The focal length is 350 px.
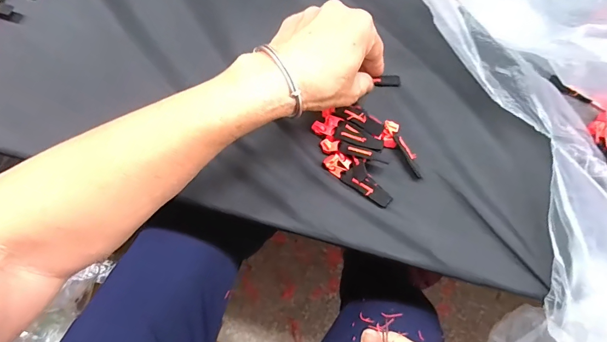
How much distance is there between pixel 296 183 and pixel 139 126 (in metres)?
0.140

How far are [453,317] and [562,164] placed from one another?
878 mm

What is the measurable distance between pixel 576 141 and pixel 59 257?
411 mm

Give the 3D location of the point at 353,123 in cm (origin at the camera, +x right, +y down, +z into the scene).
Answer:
(4.6, -4.4, 32.7)

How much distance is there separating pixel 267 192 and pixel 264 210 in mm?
16

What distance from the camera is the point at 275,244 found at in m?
1.068

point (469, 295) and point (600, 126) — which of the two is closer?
point (600, 126)

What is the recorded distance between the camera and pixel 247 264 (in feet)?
3.359

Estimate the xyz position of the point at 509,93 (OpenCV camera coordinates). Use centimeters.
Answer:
(18.8, -7.1, 32.4)

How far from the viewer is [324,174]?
1.075ft

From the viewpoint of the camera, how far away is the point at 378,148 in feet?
1.047

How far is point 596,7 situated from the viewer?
35.2 cm

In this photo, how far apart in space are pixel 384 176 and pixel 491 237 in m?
0.109

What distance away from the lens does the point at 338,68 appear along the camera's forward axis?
26.4cm

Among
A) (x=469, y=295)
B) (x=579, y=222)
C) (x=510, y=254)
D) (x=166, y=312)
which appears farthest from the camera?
(x=469, y=295)

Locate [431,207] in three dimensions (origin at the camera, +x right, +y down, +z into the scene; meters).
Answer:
(0.119, 0.034, 0.330)

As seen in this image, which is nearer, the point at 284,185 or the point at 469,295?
the point at 284,185

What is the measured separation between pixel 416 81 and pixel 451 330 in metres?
0.920

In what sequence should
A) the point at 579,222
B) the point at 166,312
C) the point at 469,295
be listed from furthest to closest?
the point at 469,295, the point at 166,312, the point at 579,222

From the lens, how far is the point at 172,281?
0.399m

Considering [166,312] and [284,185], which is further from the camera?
[166,312]

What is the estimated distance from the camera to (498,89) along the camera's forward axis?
32.9 cm

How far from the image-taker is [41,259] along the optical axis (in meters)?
0.221
